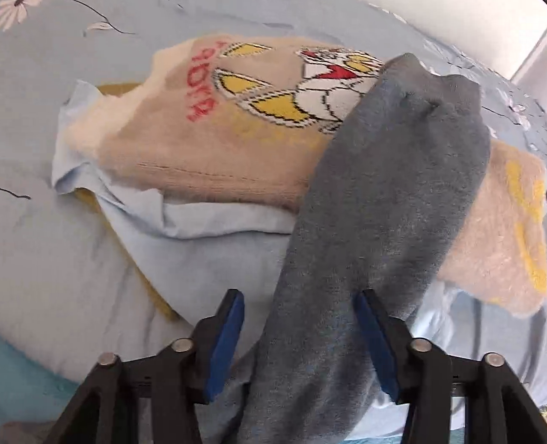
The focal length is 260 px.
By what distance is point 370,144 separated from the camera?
0.145 m

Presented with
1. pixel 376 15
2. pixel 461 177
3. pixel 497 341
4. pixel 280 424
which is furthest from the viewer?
pixel 376 15

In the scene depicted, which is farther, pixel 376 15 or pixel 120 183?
pixel 376 15

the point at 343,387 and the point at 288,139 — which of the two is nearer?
the point at 343,387

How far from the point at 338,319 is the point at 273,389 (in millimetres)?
46

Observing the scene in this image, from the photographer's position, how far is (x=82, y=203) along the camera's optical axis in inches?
6.99

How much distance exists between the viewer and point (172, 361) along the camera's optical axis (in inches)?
2.64

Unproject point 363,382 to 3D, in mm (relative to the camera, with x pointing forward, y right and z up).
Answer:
(106, 43, -79)

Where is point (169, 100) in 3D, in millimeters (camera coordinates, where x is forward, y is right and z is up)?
(187, -86, 98)

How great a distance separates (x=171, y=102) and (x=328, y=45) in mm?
194

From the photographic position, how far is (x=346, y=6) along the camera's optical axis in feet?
1.722

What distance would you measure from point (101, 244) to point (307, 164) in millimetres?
159

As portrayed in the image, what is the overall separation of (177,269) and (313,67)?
20.1 centimetres

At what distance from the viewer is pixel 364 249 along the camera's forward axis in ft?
0.395

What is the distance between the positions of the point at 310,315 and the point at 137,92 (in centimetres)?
22.8

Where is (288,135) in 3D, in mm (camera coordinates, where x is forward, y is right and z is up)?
(169, 9, 58)

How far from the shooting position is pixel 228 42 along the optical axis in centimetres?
23.8

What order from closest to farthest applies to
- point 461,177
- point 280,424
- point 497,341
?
point 280,424, point 461,177, point 497,341

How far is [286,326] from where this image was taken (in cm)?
11.7

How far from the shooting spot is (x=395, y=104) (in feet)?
0.508

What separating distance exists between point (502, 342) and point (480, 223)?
5.91 inches

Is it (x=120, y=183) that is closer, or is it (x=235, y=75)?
(x=120, y=183)

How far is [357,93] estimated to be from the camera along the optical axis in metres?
0.183
